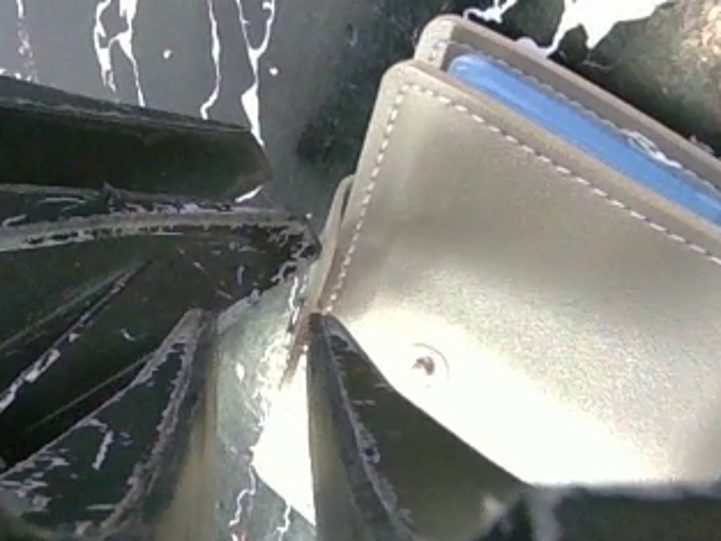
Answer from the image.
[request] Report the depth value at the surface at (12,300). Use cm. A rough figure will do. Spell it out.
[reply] Fourteen centimetres
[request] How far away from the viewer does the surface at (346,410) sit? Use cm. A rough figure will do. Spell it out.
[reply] Ten centimetres
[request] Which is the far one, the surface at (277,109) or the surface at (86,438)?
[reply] The surface at (277,109)
